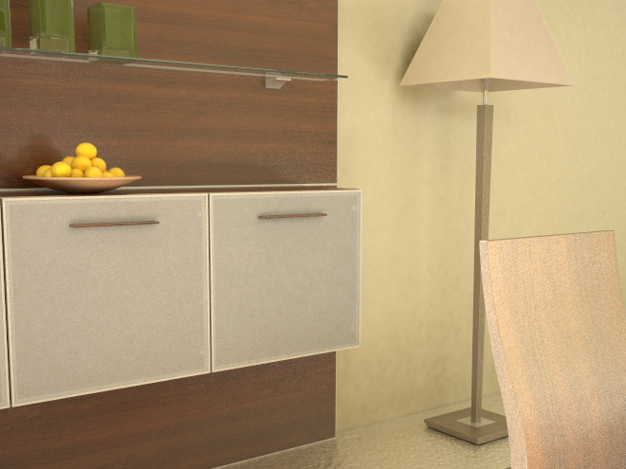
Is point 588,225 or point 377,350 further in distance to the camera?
point 588,225

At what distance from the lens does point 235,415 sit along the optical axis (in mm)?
3133

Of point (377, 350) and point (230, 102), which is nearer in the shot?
point (230, 102)

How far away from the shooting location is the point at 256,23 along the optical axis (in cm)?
306

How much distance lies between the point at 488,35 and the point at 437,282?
115 cm

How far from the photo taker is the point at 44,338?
2.33 metres

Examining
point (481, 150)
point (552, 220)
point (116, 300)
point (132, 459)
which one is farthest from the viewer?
point (552, 220)

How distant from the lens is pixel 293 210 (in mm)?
2799

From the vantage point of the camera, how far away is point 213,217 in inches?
103

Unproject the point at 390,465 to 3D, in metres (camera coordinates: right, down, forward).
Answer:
(0.29, 0.87, 3.12)

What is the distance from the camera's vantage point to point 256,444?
3.20m

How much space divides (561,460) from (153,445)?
6.21 ft

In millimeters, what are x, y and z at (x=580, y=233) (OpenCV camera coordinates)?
(482, -2, 1497)

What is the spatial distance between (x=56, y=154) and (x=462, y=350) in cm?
210

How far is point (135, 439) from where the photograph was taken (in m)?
2.90

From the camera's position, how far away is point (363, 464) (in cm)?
313

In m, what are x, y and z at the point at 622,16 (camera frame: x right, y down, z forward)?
(1.63, -1.15, 4.43)

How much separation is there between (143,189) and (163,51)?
0.46m

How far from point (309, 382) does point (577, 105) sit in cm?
207

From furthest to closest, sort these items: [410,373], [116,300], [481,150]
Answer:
[410,373]
[481,150]
[116,300]

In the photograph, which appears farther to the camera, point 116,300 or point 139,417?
point 139,417

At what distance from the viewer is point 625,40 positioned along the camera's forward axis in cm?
447

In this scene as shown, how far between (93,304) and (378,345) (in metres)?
1.51
